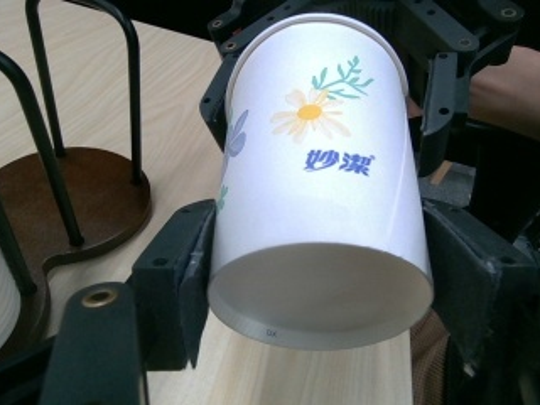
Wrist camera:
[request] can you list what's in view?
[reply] there's a white paper cup with a floral print, black gripper parts, a dark wooden base with black metal loops, a light wood table and part of someone's arm.
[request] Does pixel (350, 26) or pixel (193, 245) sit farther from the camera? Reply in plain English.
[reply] Pixel (350, 26), it's more distant.
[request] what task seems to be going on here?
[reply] a gripper seems to be picking up or moving a paper cup, maybe to or from the rack beside it.
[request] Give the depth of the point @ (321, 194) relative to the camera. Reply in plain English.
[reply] 2.7 inches, roughly.
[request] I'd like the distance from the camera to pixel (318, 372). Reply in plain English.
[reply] 8.0 inches or so.
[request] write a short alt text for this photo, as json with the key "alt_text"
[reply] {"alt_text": "a white paper cup with a flower print held between black gripper jaws above a light wooden table"}
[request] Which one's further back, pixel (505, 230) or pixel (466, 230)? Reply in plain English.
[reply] Pixel (505, 230) lies farther out.
